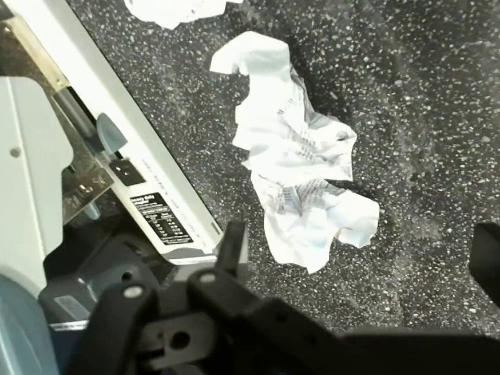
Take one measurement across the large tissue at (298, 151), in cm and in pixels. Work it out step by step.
Actual span ≈ 14.5 cm
Opposite edges: (257, 33), (331, 243)
Apparent span = √((331 − 257)² + (243 − 33)²) = 223 px
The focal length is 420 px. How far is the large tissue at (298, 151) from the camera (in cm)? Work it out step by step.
Depth = focal length × actual span ÷ apparent span = 420 × 14.5 ÷ 223 = 27.3 cm
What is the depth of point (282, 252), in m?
0.299
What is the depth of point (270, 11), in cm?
26.6
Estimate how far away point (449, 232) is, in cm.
32.0
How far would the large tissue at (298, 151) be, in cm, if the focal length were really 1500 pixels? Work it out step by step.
Depth = focal length × actual span ÷ apparent span = 1500 × 14.5 ÷ 223 = 97.5 cm
